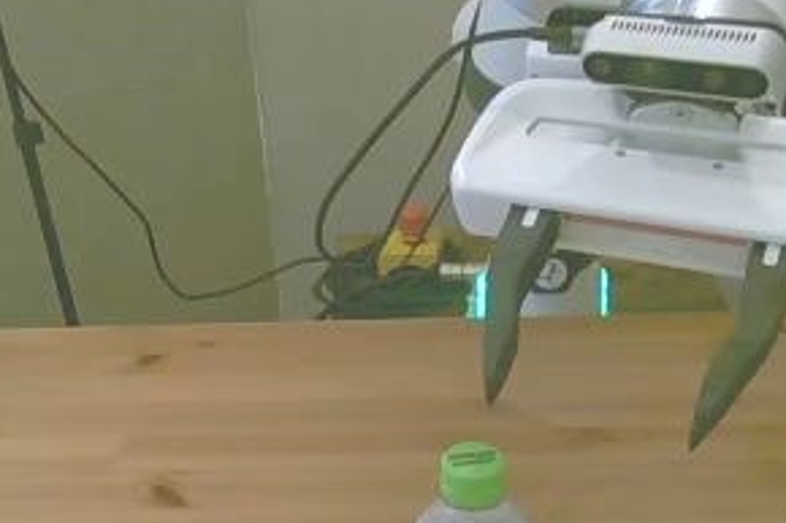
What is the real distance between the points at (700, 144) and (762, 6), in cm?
7.9
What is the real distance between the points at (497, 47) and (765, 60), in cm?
15.7
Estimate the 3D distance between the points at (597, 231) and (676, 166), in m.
0.046
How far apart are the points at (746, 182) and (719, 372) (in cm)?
10.0
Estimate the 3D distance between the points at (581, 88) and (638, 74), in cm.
2.7
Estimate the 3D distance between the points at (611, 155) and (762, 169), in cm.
6.9
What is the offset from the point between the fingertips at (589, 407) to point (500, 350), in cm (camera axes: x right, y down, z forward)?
-3.6, -2.5, 1.2
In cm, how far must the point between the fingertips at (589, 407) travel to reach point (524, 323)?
5.3
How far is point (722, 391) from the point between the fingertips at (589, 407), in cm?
5.4
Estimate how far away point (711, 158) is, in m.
0.493
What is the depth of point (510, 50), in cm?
59.2
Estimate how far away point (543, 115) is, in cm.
52.6
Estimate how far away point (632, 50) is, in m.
0.510
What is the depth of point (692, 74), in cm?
49.8
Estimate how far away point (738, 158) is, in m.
0.489
